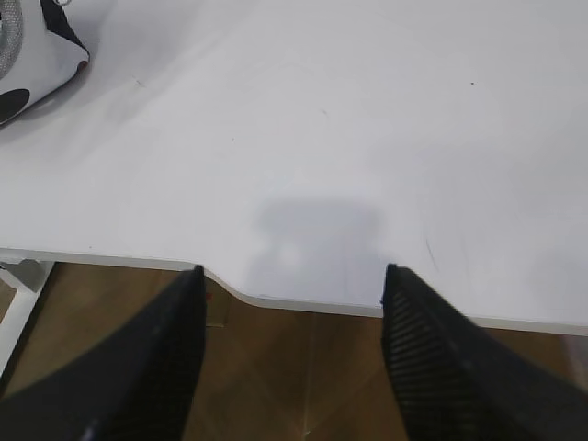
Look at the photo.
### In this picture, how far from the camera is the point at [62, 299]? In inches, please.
48.8 in

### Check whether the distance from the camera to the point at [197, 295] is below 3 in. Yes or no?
No

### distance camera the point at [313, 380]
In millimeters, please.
1074 mm

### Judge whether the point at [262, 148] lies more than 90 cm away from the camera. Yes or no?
No

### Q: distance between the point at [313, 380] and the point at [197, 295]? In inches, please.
41.1 in

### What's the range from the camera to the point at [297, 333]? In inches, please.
44.9 in

